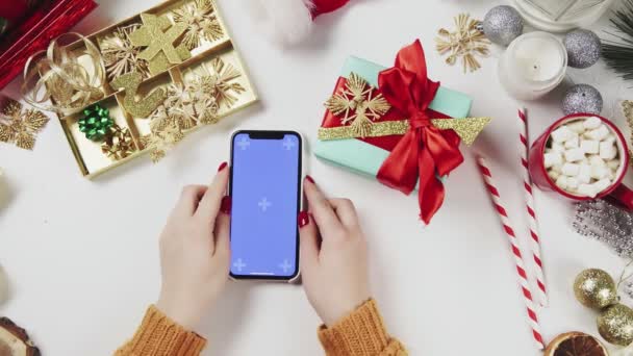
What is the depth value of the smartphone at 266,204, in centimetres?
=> The camera is 84.7cm from the smartphone at 266,204.
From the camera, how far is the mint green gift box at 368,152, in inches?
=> I'd say 32.2in.
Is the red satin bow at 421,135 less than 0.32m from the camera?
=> no
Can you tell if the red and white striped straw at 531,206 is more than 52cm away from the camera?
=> yes
